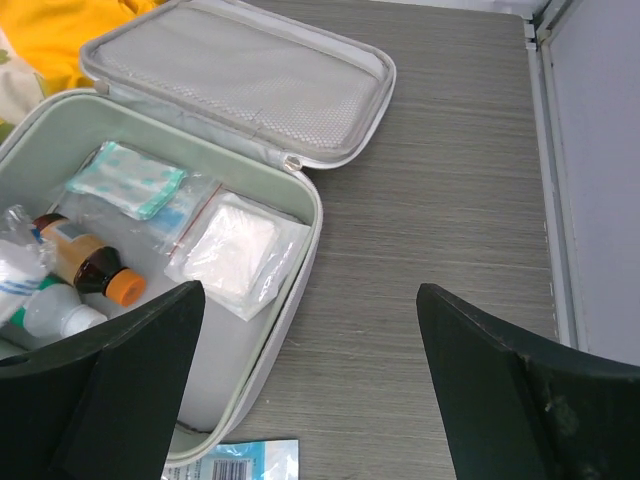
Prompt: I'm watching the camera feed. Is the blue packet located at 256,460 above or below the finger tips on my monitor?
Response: below

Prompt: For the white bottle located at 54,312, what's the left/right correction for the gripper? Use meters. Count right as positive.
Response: -0.201

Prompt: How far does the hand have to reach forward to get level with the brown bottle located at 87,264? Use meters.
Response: 0.107

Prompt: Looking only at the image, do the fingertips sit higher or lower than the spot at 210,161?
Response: lower

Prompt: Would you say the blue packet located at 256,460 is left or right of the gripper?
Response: left

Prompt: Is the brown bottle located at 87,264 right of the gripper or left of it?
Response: left

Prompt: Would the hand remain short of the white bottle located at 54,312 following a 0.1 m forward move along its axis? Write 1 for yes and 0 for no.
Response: 0

